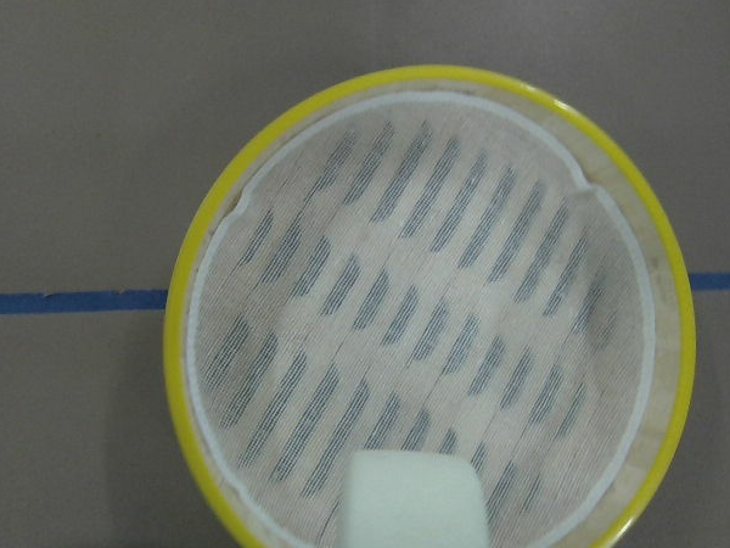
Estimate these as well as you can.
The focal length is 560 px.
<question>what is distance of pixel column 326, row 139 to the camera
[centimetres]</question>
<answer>23.6 centimeters</answer>
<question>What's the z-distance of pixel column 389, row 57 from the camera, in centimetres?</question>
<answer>25.5 centimeters</answer>
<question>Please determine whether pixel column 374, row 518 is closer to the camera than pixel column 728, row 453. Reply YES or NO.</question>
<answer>YES</answer>
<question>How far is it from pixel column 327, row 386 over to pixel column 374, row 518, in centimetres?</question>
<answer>11.5 centimeters</answer>
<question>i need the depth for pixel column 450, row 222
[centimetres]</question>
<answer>25.3 centimeters</answer>
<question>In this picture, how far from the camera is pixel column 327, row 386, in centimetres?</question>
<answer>24.2 centimeters</answer>
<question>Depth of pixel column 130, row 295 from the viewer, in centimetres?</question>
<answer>24.0 centimeters</answer>
